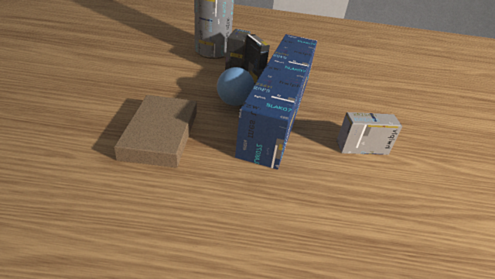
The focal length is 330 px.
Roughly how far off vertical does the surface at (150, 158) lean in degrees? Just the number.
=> 0
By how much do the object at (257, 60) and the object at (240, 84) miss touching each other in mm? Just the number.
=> 24
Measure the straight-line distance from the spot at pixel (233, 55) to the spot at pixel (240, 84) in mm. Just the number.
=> 78
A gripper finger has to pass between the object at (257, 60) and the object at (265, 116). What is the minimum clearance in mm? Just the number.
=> 9
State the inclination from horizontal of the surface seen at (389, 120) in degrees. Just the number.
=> 0
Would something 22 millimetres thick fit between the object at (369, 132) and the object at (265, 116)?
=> yes
